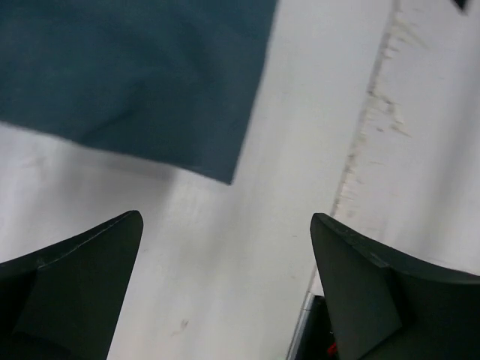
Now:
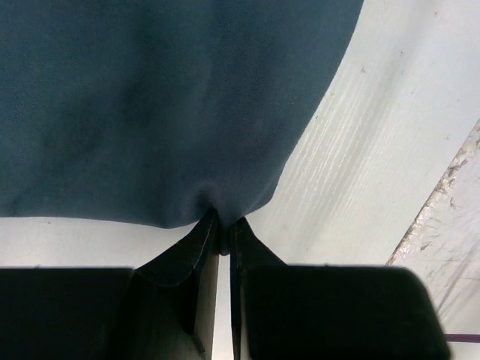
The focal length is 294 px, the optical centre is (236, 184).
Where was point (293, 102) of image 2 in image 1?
[236, 102]
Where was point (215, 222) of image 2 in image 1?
moved
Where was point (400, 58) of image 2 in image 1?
[291, 83]
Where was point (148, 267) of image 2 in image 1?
on the gripper
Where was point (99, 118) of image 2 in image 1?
[129, 111]
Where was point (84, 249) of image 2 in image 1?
[111, 206]
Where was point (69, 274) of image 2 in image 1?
on the gripper
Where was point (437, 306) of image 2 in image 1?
on the gripper
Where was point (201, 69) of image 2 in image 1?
[185, 84]
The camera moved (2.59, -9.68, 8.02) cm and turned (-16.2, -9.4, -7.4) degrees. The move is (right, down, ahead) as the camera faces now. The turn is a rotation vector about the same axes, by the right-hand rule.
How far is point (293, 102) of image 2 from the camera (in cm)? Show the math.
Match in image 1: (236, 102)
Lens distortion: small
With the camera's turn undone = (236, 102) rotated by (16.2, 9.4, 7.4) degrees = (306, 4)
Parallax in y = 4 - 102 = -98 px
Pixels from centre = 4 - 184 = -180 px
Depth = (focal length * move down - pixels from centre * move ahead) / parallax = (294 * (-9.68) - (-180) * 8.02) / (-98) = (-2845.92 - (-1443.6)) / (-98) = -1402.32 / (-98) = 14.3 cm
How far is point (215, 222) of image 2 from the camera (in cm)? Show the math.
Match in image 1: it moved, so can't triangulate
Depth ~ 13.6 cm
